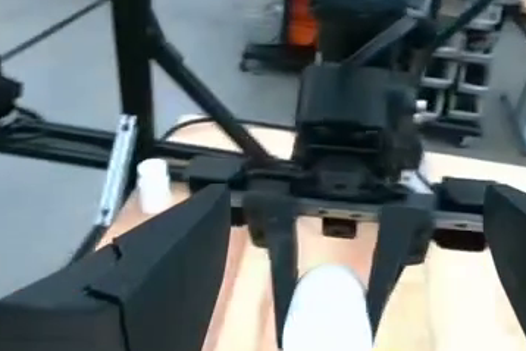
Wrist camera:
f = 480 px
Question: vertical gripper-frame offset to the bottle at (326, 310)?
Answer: down by 9.0 centimeters

